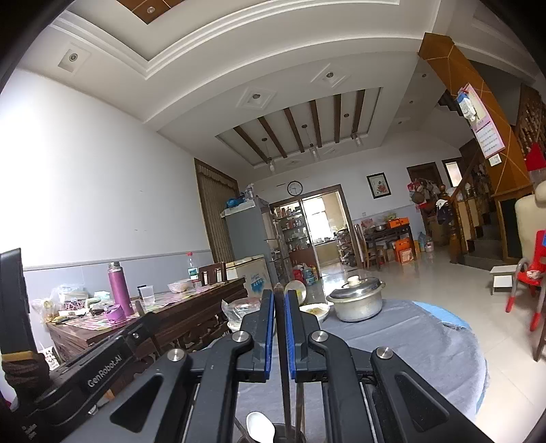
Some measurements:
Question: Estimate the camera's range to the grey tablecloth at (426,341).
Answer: Approximately 0.37 m

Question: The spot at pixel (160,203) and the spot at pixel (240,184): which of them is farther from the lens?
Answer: The spot at pixel (240,184)

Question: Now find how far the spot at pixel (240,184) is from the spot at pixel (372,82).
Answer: Approximately 3.52 m

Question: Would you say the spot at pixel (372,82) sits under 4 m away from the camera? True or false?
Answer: True

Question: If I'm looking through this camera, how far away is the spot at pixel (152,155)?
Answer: Approximately 2.04 m

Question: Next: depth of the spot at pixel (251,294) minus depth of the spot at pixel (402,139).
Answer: Approximately -1.99 m

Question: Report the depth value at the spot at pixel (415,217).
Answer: Approximately 4.29 m

